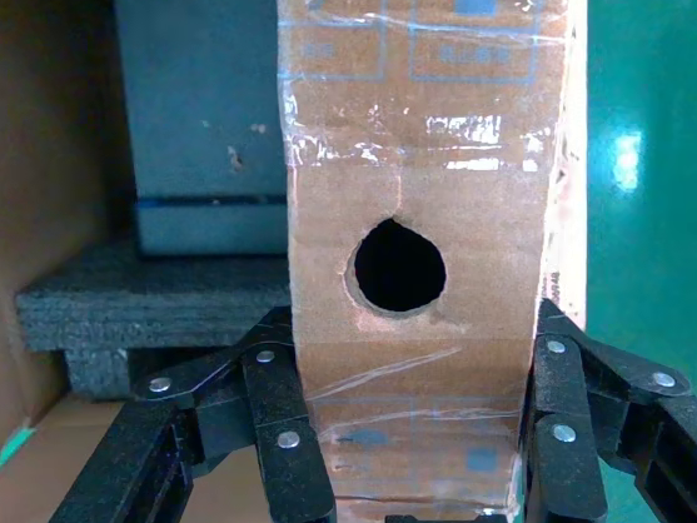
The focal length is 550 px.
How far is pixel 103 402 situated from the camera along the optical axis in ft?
1.233

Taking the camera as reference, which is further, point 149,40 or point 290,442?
point 149,40

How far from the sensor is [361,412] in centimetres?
11.5

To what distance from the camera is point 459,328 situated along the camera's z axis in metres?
0.106

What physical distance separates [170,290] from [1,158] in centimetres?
12.4

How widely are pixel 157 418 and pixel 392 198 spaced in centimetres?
5.8

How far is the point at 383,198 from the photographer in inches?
3.88

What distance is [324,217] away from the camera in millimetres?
101

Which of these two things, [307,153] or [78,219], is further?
[78,219]

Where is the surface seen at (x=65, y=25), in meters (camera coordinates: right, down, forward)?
(-0.199, -0.166, 0.397)

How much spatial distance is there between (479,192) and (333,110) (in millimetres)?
29

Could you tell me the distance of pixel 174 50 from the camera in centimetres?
39.1

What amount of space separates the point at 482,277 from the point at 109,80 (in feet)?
1.440

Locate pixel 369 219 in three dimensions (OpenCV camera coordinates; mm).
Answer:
(4, -8, 100)

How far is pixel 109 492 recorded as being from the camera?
0.083 m

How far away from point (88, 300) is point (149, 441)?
281 millimetres

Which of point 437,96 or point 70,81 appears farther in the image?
point 70,81

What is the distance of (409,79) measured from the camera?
9.1cm

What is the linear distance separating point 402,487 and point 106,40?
1.467ft

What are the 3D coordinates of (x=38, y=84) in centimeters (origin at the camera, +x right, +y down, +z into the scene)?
(-20.2, -11.6, 36.8)

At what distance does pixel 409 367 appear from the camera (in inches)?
4.34
